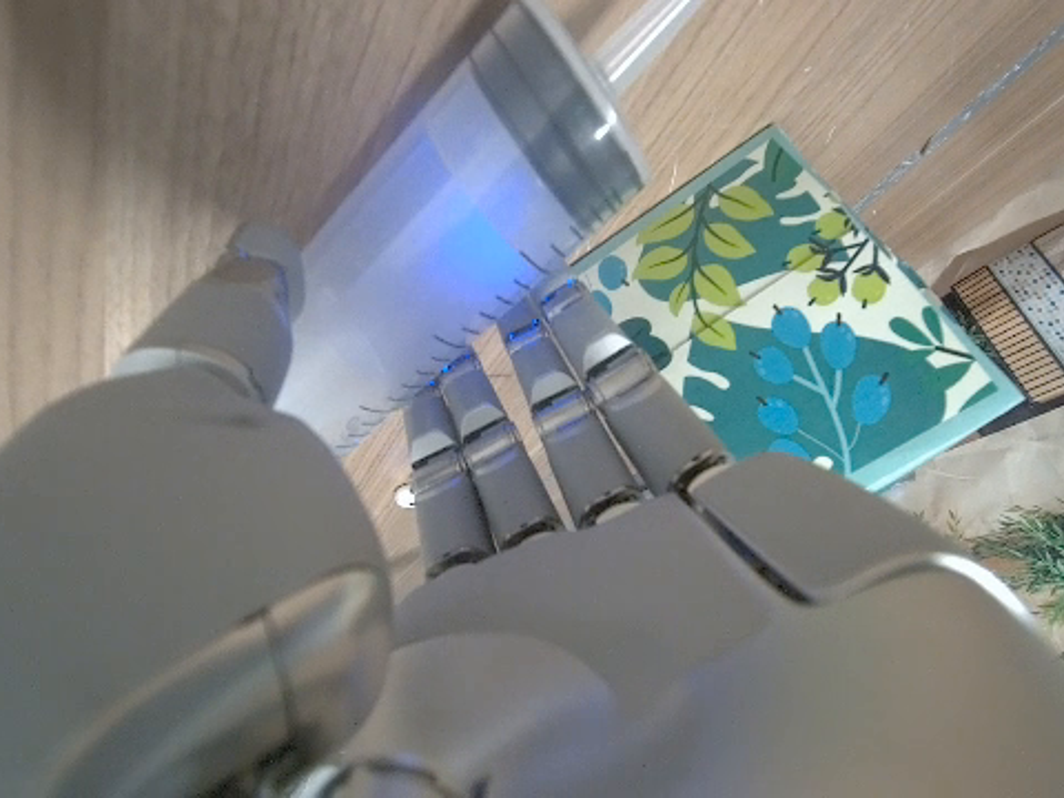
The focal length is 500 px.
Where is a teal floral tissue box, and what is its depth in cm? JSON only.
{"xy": [805, 342], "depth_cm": 17.4}
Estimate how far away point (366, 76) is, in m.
0.117
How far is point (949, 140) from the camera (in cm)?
28.5
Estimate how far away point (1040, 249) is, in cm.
42.5
